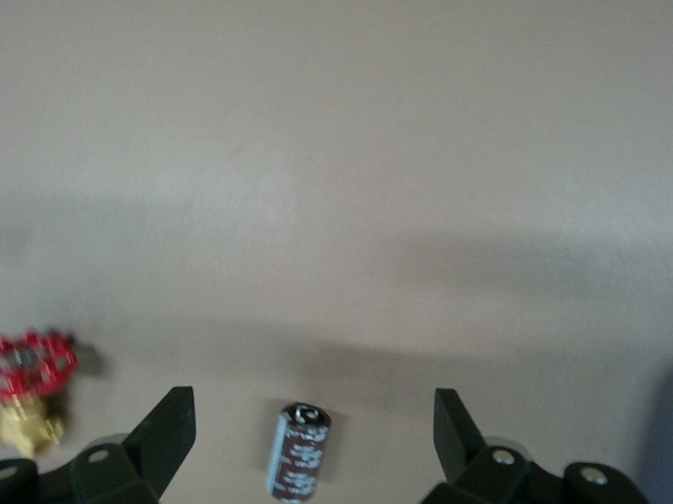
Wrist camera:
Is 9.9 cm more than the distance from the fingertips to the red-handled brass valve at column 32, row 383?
No.
